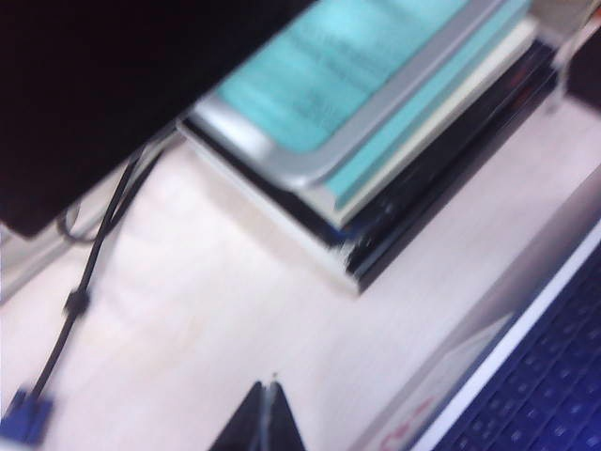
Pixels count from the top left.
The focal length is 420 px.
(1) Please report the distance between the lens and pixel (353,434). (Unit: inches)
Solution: I'd say 12.0 in.
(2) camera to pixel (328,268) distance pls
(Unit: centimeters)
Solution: 35.2 cm, roughly.
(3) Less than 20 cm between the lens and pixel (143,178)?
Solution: no
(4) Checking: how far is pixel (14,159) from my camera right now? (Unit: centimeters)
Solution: I'd say 15.2 cm.
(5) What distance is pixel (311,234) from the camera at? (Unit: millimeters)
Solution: Its depth is about 320 mm.
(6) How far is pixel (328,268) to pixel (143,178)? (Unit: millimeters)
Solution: I'd say 198 mm.
